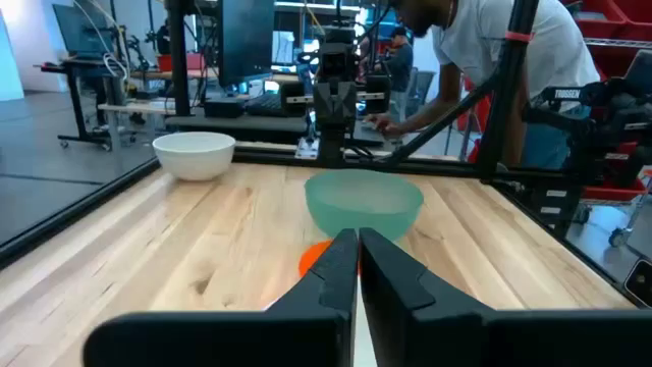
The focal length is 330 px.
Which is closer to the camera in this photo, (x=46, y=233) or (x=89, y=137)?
(x=46, y=233)

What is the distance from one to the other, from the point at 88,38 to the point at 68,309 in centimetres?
422.6

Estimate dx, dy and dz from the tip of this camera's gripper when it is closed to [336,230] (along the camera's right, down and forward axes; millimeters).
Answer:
(0, 39, 328)

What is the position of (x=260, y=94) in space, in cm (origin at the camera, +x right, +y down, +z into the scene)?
(-31.1, -41.9, 149.6)

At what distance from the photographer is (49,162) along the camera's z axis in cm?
325.5

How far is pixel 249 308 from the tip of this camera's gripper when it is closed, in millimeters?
268

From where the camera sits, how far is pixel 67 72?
342.1 centimetres

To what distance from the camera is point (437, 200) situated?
63.5 cm

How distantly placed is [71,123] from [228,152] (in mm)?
5254

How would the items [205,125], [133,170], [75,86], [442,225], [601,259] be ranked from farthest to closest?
[75,86] > [601,259] > [205,125] > [133,170] > [442,225]

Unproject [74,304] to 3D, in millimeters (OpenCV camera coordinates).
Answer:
(-253, 117, 325)

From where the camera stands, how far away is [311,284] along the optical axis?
0.219ft

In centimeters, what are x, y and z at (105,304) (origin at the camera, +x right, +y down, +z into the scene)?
(-22.4, 11.8, 32.7)

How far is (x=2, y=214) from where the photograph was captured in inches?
90.73

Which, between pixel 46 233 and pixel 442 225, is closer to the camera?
pixel 46 233

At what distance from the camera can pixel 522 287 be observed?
396 millimetres

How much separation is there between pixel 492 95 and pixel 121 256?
75.8cm

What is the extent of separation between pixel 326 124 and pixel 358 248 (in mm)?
659

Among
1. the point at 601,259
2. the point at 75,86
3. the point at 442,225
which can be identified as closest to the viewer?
the point at 442,225

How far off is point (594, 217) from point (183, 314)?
12.944 feet

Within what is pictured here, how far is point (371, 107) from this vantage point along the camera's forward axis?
23.69 inches

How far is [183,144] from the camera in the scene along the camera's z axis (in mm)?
676

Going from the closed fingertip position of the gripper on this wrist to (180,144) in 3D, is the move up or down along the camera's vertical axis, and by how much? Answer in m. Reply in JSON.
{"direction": "up", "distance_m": 0.106}

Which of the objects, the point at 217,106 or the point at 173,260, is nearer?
the point at 173,260

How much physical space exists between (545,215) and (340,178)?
576 mm

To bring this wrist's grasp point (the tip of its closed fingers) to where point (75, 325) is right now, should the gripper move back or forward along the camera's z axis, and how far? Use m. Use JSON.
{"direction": "forward", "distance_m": 0.191}

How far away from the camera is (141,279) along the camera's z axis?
1.197 feet
